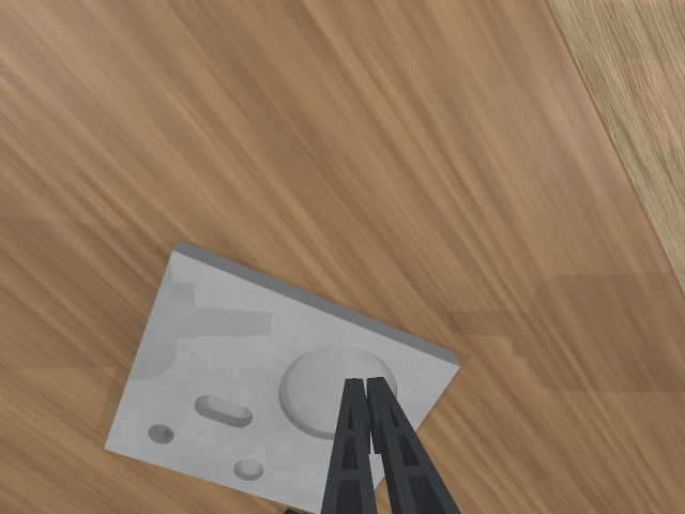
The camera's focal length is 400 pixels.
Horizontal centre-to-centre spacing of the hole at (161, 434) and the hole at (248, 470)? 4.6 cm
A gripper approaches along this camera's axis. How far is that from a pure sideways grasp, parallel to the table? 68 deg
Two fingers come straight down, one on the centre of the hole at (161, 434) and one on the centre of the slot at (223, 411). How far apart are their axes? 3.3 cm
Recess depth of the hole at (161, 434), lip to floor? 0.7 cm
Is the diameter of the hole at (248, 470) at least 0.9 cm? yes
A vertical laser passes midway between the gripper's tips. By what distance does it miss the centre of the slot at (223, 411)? 7.9 cm
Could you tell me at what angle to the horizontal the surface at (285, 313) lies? 0 deg
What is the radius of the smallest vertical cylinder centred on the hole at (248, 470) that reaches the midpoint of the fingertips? 10.2 cm
